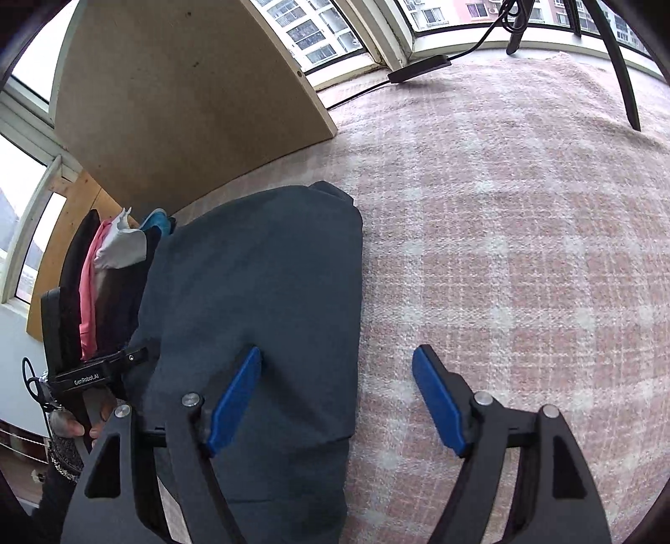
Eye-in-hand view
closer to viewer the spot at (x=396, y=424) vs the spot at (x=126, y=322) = spot at (x=396, y=424)
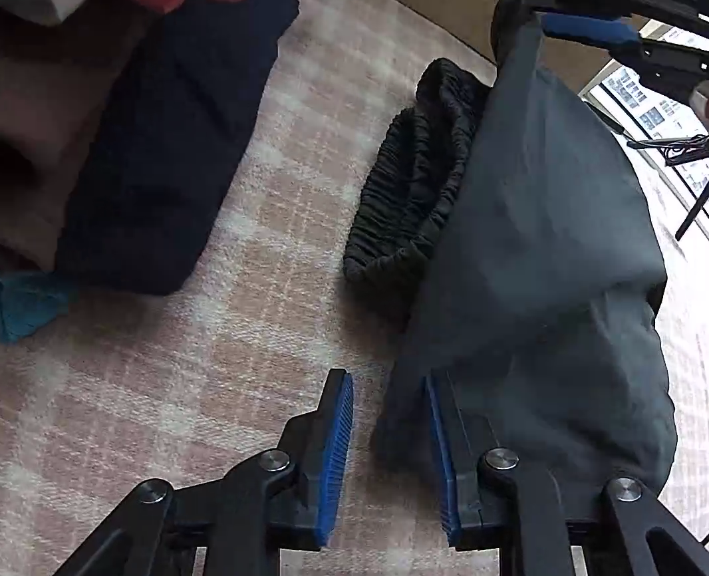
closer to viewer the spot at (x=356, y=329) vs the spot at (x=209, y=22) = spot at (x=209, y=22)
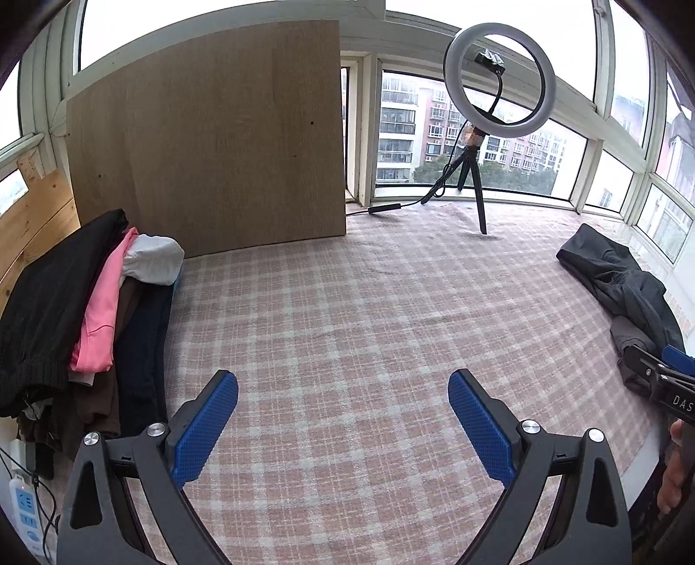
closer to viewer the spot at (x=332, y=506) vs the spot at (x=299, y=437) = spot at (x=332, y=506)
